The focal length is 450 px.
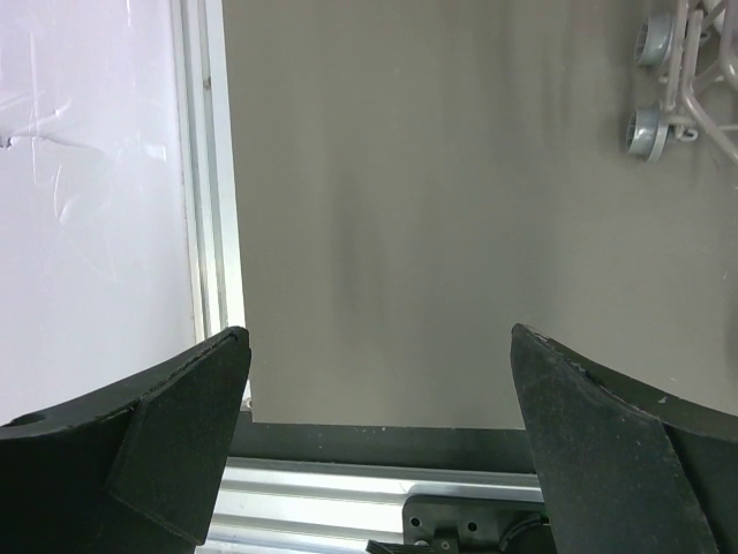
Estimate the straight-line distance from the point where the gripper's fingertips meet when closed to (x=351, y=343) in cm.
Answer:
19.3

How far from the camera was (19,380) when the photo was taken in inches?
11.10

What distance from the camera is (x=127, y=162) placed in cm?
37.1

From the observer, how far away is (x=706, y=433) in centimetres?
6.2

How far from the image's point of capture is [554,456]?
0.11 m

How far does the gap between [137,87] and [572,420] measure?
42.5 centimetres

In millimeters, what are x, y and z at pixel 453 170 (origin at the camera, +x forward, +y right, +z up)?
(312, 54, 74)

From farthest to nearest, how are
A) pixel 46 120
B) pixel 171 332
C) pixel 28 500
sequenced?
pixel 171 332 → pixel 46 120 → pixel 28 500

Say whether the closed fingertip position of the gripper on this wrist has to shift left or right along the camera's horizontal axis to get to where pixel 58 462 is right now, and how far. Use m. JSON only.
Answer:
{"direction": "left", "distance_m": 0.045}

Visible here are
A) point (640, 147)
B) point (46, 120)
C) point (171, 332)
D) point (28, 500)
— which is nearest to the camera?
point (28, 500)

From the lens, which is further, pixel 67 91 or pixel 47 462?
pixel 67 91

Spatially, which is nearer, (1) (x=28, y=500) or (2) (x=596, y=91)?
(1) (x=28, y=500)

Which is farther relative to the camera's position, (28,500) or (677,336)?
(677,336)

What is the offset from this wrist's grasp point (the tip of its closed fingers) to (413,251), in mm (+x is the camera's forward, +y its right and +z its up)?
(173, 26, 38)

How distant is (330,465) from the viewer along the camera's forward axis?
35.5cm

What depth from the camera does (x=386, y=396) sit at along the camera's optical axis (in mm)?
333

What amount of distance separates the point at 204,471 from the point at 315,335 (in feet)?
0.77

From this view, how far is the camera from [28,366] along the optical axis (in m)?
0.29

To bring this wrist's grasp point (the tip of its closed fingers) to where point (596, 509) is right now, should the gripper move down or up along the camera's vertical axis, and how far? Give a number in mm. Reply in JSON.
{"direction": "down", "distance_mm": 27}

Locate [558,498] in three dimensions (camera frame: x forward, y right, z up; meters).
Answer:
(0.108, 0.045, -0.053)

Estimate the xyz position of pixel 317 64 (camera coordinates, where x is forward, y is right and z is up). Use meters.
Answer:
(0.336, -0.043, 0.160)

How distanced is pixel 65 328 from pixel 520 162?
334 mm

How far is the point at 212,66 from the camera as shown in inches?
14.89

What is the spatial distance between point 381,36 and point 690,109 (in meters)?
0.21

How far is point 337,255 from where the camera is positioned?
13.34 inches

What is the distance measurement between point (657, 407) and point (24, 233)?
35.2cm

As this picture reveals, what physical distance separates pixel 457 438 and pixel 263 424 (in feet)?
0.53
